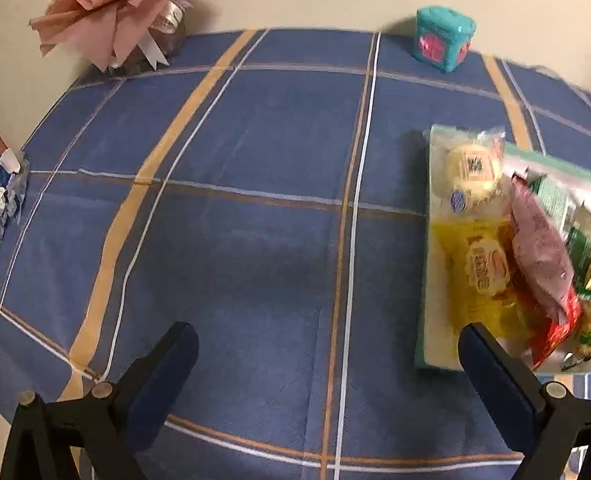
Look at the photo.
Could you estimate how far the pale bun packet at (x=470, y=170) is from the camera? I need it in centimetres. around 21.7 centimetres
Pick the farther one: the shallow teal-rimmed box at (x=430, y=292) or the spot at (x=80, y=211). the spot at (x=80, y=211)
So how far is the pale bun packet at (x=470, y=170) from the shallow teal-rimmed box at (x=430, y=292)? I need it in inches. around 4.2 inches
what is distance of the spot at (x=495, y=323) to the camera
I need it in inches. around 6.9 inches
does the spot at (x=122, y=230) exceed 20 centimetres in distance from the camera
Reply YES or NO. YES
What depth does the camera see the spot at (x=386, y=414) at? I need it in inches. around 7.4 inches
